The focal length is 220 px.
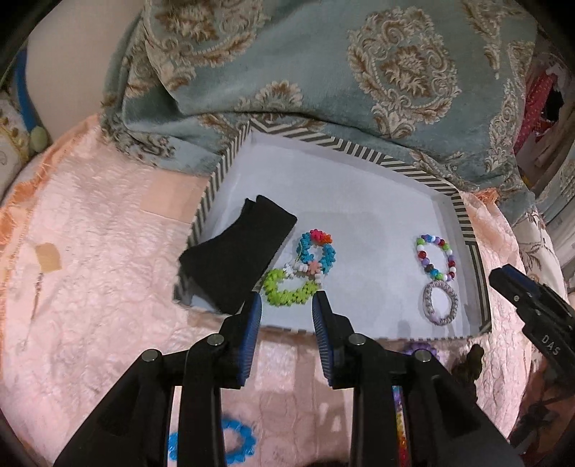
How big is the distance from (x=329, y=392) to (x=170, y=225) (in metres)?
0.214

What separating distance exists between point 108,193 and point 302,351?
0.937 feet

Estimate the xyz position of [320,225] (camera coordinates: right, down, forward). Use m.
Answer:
(0.033, -0.016, 0.224)

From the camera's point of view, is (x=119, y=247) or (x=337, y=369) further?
(x=119, y=247)

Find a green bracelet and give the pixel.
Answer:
(286, 294)

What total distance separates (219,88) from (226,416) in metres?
0.357

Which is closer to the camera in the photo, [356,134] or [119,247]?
[119,247]

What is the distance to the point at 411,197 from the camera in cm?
27.9

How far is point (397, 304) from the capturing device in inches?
7.71

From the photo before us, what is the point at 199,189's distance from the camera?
234 mm

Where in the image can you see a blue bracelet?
(318, 253)

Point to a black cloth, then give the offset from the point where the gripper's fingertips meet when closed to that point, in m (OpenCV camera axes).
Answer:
[234,259], offset (-0.038, -0.022, 0.024)

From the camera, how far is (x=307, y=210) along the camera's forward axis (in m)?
0.229

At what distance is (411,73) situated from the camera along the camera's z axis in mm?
221

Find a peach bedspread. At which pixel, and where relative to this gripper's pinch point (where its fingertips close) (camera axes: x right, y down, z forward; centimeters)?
(108,230), offset (-19.5, -4.6, 5.1)

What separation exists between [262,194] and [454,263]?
25.8cm

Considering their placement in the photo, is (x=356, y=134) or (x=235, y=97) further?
(x=356, y=134)

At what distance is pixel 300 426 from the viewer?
0.127 meters

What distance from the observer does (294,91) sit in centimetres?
23.6

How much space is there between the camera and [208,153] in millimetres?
242

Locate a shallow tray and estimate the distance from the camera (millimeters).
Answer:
[230,158], 214 millimeters

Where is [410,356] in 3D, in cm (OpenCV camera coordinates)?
(4.5, 4.3, 6.4)
